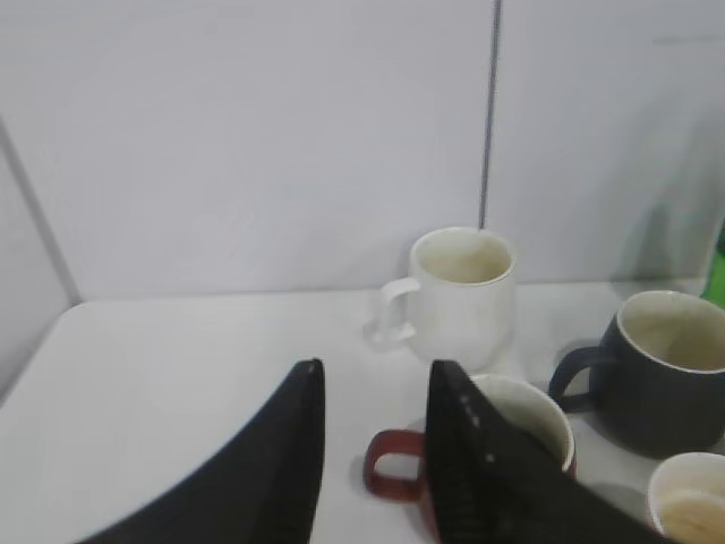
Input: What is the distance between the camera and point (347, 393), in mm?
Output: 435
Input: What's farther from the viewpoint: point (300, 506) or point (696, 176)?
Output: point (696, 176)
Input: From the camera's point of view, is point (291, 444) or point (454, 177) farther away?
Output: point (454, 177)
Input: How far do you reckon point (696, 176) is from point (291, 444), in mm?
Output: 506
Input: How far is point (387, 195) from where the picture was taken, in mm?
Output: 486
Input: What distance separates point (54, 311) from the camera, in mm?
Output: 524
